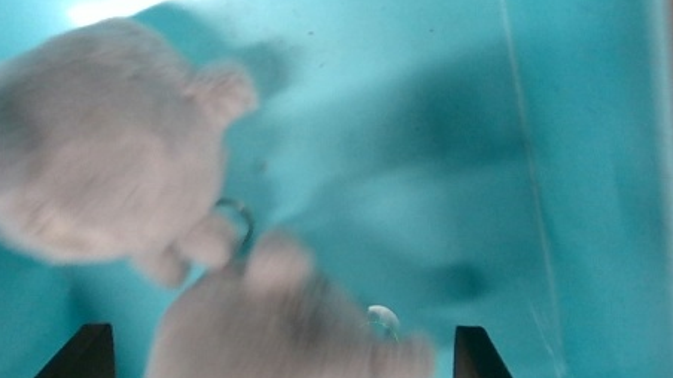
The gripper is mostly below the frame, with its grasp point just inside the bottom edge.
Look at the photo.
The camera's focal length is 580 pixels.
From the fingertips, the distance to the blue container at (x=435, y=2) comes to 6 inches.
